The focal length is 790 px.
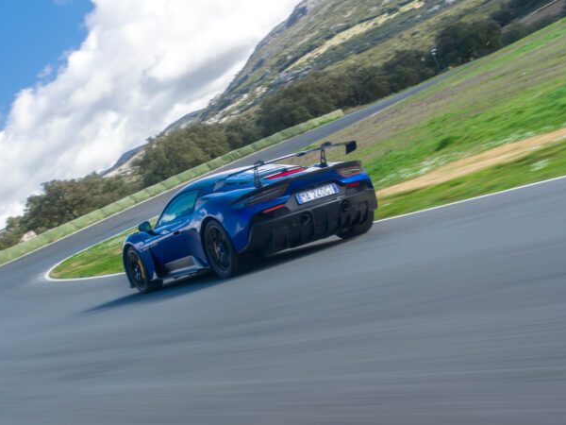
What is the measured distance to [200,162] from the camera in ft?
197

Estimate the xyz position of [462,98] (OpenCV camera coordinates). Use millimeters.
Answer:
(5613, -3552, 24668)

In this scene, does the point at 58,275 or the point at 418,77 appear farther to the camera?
the point at 418,77

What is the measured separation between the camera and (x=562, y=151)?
10.7m

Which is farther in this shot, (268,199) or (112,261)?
(112,261)

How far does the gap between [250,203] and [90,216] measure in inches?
1500

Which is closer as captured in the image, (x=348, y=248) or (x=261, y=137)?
(x=348, y=248)

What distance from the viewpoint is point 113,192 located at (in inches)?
2459

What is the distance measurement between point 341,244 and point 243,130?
57146 millimetres

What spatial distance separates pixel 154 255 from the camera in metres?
9.63

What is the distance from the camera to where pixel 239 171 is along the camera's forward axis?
8782 millimetres

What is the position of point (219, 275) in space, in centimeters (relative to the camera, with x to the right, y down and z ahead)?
(-70, 69, 859)

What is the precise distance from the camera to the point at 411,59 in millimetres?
68714

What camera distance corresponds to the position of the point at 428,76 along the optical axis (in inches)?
2590

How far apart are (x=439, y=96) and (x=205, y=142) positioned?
113 feet

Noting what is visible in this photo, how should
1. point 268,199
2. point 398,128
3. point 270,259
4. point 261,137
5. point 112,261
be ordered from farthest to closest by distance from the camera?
point 261,137, point 398,128, point 112,261, point 270,259, point 268,199

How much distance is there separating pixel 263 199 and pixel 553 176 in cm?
356

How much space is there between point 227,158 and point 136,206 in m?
10.9

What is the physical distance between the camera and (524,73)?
23.2m

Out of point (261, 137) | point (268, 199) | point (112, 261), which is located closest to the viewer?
point (268, 199)

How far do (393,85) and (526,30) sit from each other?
11887 millimetres

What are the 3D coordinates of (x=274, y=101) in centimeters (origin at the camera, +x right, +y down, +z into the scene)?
(-71, -973, 6900)

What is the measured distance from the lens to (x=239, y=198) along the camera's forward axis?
780cm
